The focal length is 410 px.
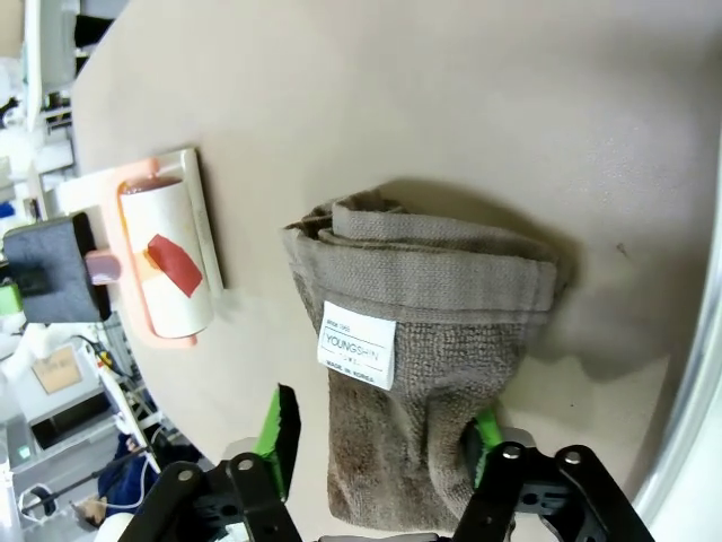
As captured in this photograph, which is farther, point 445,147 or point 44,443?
point 44,443

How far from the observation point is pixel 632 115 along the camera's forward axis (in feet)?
0.308

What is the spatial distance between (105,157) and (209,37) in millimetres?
313

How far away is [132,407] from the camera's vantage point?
1.918 metres

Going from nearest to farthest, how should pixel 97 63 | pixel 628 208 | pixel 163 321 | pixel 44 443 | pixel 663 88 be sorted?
1. pixel 663 88
2. pixel 628 208
3. pixel 163 321
4. pixel 97 63
5. pixel 44 443

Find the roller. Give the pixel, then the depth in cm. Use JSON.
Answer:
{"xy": [170, 264], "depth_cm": 24.7}

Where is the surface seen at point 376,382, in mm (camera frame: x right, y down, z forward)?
(4, 30, 118)

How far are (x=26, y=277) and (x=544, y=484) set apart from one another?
357 mm

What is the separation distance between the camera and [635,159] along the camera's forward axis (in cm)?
9.8

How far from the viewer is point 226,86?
0.709 ft

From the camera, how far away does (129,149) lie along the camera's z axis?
0.360 meters

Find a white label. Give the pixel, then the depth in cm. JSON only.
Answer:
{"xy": [358, 346], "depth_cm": 11.8}

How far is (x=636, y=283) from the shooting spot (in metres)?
0.109

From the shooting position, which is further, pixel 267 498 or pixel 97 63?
pixel 97 63

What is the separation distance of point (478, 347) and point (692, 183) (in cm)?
8.0

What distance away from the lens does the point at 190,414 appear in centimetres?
52.6

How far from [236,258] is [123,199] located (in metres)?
0.087

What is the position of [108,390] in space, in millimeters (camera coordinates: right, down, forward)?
(-1490, 655, 2061)

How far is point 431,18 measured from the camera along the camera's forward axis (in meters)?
0.124
